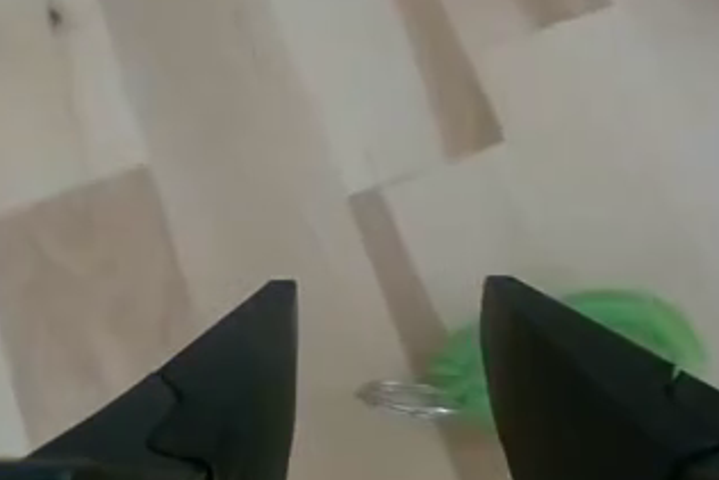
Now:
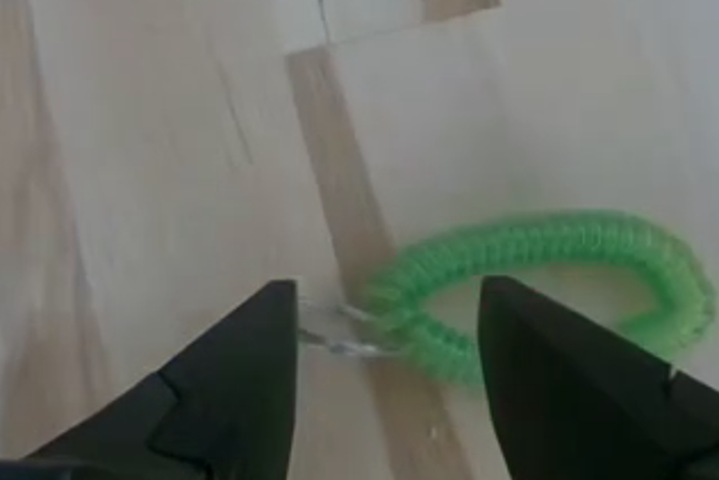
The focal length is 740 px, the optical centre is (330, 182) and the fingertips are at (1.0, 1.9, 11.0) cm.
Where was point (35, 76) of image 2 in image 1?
[164, 233]
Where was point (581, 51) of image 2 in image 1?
[574, 168]
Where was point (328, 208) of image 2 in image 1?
[392, 309]
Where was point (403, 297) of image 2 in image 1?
[460, 370]
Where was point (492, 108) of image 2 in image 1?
[510, 219]
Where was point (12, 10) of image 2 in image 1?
[143, 187]
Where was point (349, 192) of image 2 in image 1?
[407, 294]
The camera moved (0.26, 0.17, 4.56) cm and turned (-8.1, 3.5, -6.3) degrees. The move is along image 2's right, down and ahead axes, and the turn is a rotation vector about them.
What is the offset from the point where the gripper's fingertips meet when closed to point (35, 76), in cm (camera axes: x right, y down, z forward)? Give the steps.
Match in image 1: (164, 233)
Lens distortion: small
With the camera's turn undone = (164, 233) rotated by (8.1, -3.5, 6.3) degrees = (117, 107)
Shift in x = 117 − 35 = 82 px
Pixels from centre = 117 − 330 = -213 px
Depth = (focal length × move right − pixels from centre × move ahead) ÷ shift = (740 × 0.26 − (-213) × 4.56) ÷ 82 = (192.4 − (-971.28)) ÷ 82 = 1163.68 ÷ 82 = 14.2 cm
Right of the camera = (x − centre x) × depth ÷ focal length = (35 − 330) × 14.2 ÷ 740 = -5.7 cm
Down from the camera = (y − centre y) × depth ÷ focal length = (76 − 182) × 14.2 ÷ 740 = -2.0 cm
From the fingertips = (right, down, depth) − fingertips = (-5.7, -2.0, 14.2) − (1.0, 1.9, 11.0) = (-6.7, -3.9, 3.2) cm
Would the fingertips close on that exact spot? no
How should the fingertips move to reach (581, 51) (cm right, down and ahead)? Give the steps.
Match in image 1: (574, 168)
Lens distortion: small
With the camera's turn undone = (574, 168) rotated by (8.1, -3.5, 6.3) degrees = (533, 88)
Shift in x = 533 − 581 = -48 px
Pixels from centre = 533 − 330 = 203 px
Depth = (focal length × move right − pixels from centre × move ahead) ÷ shift = (740 × 0.26 − 203 × 4.56) ÷ (-48) = (192.4 − 925.68) ÷ (-48) = -733.28 ÷ (-48) = 15.3 cm
Right of the camera = (x − centre x) × depth ÷ focal length = (581 − 330) × 15.3 ÷ 740 = 5.2 cm
Down from the camera = (y − centre y) × depth ÷ focal length = (51 − 182) × 15.3 ÷ 740 = -2.7 cm
From the fingertips = (right, down, depth) − fingertips = (5.2, -2.7, 15.3) − (1.0, 1.9, 11.0) = (4.2, -4.6, 4.3) cm
Would the fingertips close on that exact spot? no
